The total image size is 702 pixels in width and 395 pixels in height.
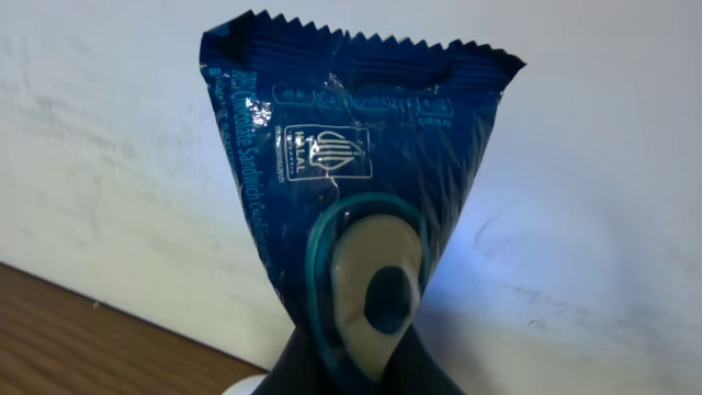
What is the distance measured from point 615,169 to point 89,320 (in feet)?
1.003

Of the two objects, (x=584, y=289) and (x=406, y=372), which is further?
(x=584, y=289)

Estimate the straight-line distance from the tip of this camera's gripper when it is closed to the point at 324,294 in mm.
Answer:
39

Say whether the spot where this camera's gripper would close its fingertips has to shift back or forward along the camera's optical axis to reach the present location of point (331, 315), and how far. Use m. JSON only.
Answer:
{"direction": "back", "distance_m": 0.034}

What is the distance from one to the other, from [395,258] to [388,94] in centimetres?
3.0

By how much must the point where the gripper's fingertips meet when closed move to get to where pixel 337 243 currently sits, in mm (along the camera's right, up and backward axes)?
(-2, 27, 35)

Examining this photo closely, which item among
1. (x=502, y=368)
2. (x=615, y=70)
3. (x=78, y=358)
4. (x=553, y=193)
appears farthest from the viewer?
(x=78, y=358)

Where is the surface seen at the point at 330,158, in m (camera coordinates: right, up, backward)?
(-0.003, 0.006, -0.060)

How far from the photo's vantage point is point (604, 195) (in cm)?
11.5

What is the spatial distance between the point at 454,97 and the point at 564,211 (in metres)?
0.078

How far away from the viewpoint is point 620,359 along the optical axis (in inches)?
5.86

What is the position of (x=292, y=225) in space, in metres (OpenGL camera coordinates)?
(-0.009, -0.005, -0.060)

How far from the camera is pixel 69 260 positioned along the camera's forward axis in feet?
0.771

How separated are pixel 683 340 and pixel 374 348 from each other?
147 millimetres

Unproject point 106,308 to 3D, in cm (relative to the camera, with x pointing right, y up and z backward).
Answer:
(-17.1, -8.0, -25.0)

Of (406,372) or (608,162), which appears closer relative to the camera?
(406,372)

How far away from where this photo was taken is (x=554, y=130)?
10.8 cm

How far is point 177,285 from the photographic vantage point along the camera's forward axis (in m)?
0.218

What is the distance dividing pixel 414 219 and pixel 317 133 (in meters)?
0.024

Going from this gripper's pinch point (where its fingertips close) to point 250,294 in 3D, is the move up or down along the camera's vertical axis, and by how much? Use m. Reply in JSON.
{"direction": "down", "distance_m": 0.022}

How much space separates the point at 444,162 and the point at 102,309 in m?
0.277

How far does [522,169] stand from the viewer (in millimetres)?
117

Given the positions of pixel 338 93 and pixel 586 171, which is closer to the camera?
pixel 338 93

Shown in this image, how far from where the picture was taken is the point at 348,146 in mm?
61

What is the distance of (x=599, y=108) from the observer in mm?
102

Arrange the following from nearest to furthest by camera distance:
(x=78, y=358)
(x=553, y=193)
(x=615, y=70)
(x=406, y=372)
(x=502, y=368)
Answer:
1. (x=406, y=372)
2. (x=615, y=70)
3. (x=553, y=193)
4. (x=502, y=368)
5. (x=78, y=358)

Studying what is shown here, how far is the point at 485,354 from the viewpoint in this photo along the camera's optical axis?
0.170 metres
